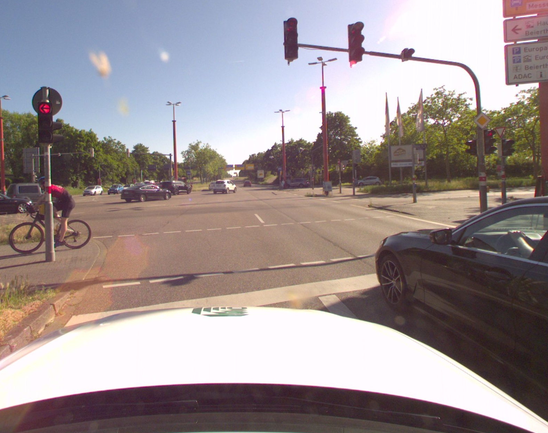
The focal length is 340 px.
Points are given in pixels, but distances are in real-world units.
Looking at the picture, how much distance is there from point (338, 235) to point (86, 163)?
63421mm

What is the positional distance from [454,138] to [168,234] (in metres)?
37.4

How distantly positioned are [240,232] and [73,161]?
5946 cm

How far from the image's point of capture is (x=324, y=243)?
8619 millimetres

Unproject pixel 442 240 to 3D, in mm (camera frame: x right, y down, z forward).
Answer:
(1522, 198, 3548)

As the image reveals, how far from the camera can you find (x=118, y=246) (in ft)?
26.1

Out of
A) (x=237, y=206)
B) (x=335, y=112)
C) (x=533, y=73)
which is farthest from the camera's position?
(x=335, y=112)

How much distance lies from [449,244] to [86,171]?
248 ft

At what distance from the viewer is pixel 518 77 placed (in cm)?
1066

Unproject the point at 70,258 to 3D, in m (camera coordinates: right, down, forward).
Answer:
(-4.25, 0.89, 6.50)

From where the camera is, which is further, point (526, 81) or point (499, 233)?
point (526, 81)

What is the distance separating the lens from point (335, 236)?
975 cm

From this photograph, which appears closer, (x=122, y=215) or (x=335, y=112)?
(x=122, y=215)

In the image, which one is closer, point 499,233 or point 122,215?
point 499,233

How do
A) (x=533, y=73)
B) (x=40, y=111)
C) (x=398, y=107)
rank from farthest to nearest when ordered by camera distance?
(x=398, y=107) > (x=533, y=73) > (x=40, y=111)

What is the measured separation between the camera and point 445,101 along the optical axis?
38074 millimetres

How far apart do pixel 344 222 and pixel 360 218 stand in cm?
154

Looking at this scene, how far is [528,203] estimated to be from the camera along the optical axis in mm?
2849

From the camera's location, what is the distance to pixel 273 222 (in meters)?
12.6

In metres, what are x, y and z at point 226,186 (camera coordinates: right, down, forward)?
(-5.81, -3.42, 38.94)

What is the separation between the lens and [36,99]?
5975 mm

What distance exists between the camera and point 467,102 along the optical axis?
37.0m

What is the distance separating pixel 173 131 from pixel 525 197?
47010 mm
